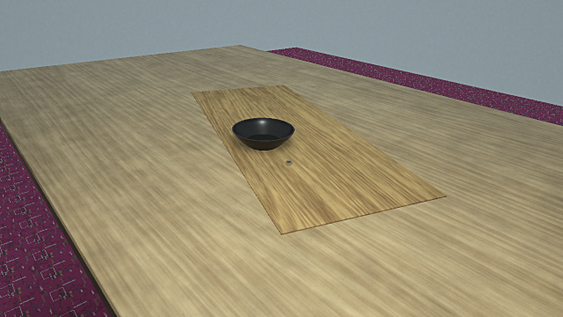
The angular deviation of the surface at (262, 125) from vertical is 41 degrees.
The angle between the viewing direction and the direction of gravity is 63 degrees.
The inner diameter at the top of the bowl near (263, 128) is 10.7 centimeters.
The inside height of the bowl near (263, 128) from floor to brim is 2.5 centimeters.
